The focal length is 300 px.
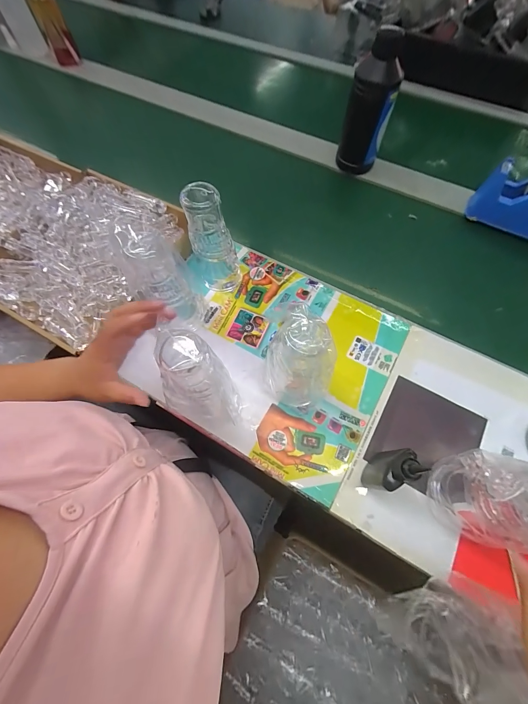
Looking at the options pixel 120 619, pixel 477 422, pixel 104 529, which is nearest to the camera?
pixel 120 619

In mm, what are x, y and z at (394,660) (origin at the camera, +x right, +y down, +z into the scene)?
(323, 763, 731)

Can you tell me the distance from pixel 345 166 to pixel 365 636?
1189mm

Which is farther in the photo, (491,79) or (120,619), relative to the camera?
(491,79)

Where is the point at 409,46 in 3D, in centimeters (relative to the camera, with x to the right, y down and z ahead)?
(36.8, -77.6, 74.9)

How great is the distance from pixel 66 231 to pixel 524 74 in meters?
1.133

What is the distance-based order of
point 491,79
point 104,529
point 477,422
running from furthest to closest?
point 491,79 > point 477,422 > point 104,529

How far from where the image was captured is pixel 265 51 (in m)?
0.966

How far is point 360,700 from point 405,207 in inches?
43.61

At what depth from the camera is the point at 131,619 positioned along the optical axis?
0.189 meters

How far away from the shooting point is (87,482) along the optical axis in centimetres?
24.5

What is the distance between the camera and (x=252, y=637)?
0.722 m

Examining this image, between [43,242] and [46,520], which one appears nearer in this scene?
[46,520]

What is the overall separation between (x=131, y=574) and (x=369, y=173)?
83.6 cm

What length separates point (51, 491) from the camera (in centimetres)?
22.1

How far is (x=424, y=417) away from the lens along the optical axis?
45.8 cm

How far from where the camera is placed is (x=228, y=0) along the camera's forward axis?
112.0cm

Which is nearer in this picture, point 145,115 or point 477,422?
point 477,422

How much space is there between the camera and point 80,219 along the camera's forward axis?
1.791 ft

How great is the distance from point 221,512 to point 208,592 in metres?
0.252

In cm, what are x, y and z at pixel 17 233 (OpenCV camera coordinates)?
(-44.7, -21.4, 53.4)

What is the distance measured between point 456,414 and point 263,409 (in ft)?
0.978

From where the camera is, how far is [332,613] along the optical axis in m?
0.779
